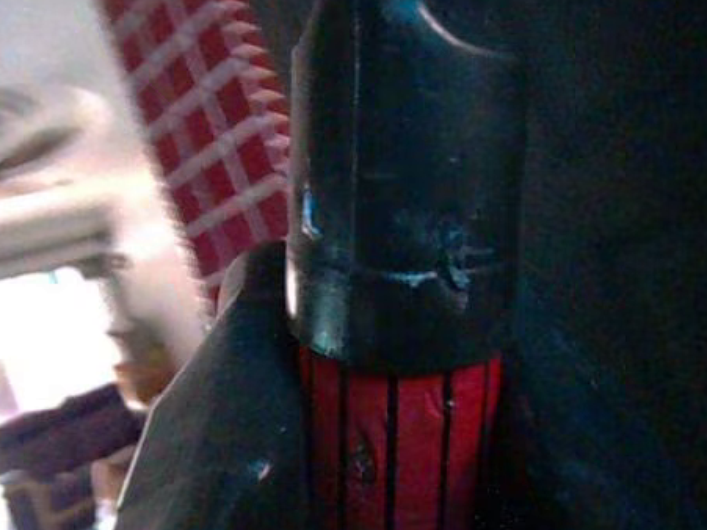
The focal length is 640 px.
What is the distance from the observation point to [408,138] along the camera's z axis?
2.17 inches

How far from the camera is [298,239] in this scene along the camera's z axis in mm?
61

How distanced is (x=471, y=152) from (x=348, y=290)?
1.6cm

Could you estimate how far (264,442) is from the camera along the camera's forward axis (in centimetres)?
5.6

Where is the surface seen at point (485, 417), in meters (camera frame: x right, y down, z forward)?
(0.012, 0.014, 0.062)

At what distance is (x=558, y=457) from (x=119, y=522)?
38 millimetres

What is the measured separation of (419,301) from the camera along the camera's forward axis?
0.057 meters

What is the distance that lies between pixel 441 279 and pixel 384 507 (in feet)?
0.077

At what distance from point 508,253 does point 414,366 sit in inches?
0.52

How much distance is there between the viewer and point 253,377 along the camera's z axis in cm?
6.1

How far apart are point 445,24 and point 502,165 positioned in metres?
0.013

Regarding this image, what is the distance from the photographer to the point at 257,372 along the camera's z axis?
62 millimetres

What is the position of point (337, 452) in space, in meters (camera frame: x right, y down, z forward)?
(-0.002, 0.018, 0.063)

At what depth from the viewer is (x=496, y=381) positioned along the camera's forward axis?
62 millimetres

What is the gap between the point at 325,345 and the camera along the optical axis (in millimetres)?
61

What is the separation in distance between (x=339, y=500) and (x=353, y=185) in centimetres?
3.1

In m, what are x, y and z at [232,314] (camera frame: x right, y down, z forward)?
(-0.013, 0.005, 0.069)

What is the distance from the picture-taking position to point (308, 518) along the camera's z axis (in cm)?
6.2
